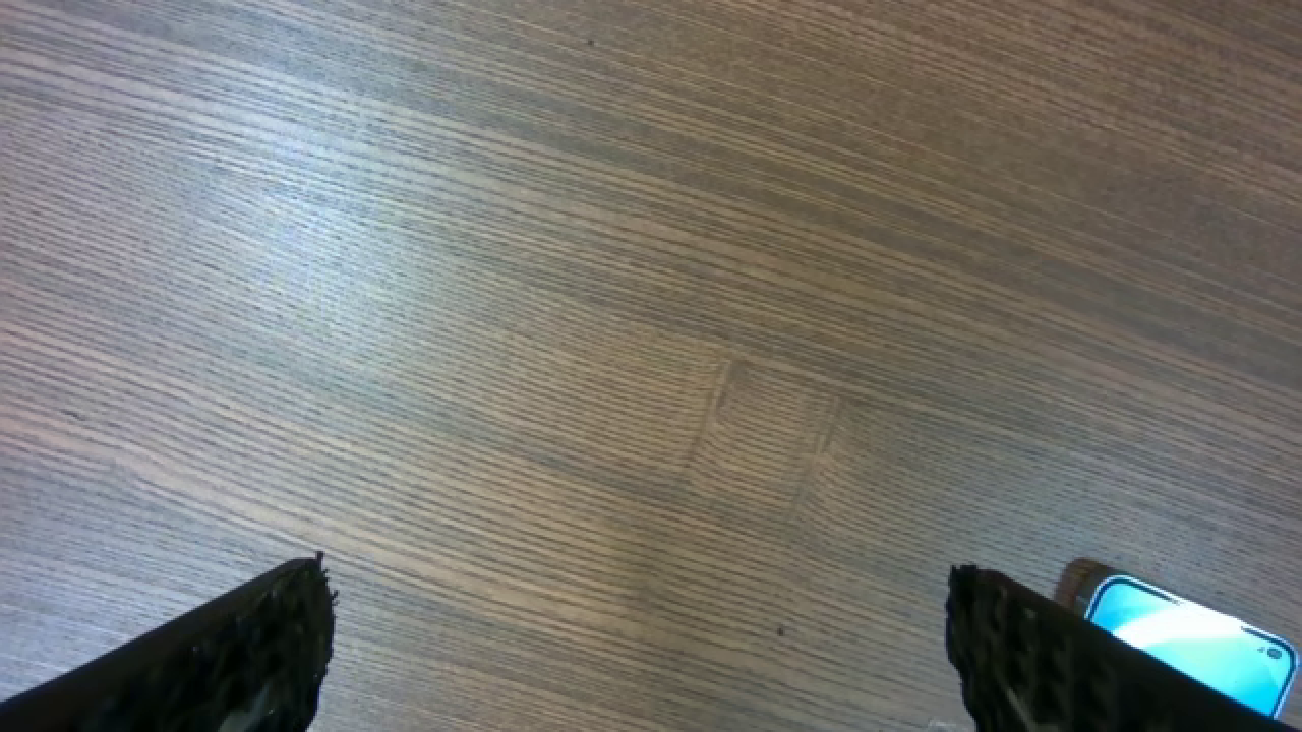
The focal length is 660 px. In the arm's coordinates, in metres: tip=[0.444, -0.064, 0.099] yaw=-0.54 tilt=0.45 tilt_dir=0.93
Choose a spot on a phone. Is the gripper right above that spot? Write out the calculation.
Phone: pixel (1241, 659)
Spot straight below the gripper: (631, 474)
Gap right in the picture ≈ 0.197 m
Gap up in the picture ≈ -0.059 m
Picture right, in the arm's axes = (cos(yaw), sin(yaw)) = (cos(-0.54), sin(-0.54)) = (0.858, -0.514)
Picture up, in the arm's axes = (-sin(yaw), cos(yaw)) = (0.514, 0.858)
Move = gap right * picture right + gap up * picture up = 0.197 * (0.858, -0.514) + (-0.059) * (0.514, 0.858) = (0.139, -0.152) m
Goal = tip + move = (0.444, -0.064) + (0.139, -0.152) = (0.583, -0.216) m
Distance to move = sqrt(0.139^2 + (-0.152)^2) = 0.206 m
Lined up (within 0.02 m)? 0.206 >= 0.02, so no
